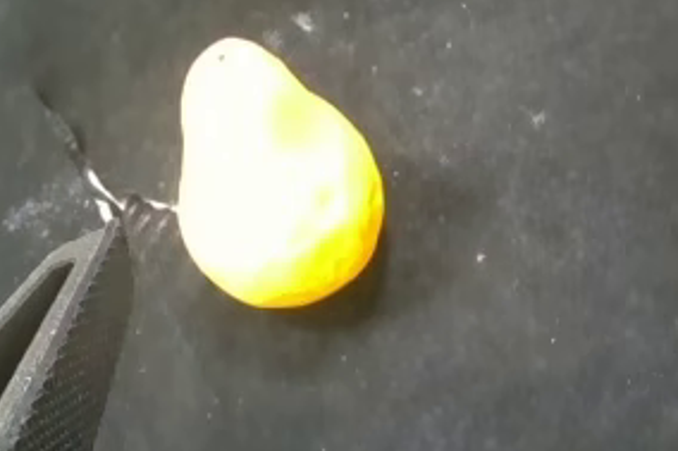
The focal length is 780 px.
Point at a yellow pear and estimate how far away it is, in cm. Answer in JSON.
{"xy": [280, 189], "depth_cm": 23.6}
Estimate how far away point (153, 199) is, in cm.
32.1
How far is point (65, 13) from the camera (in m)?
0.395
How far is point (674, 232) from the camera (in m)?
0.250
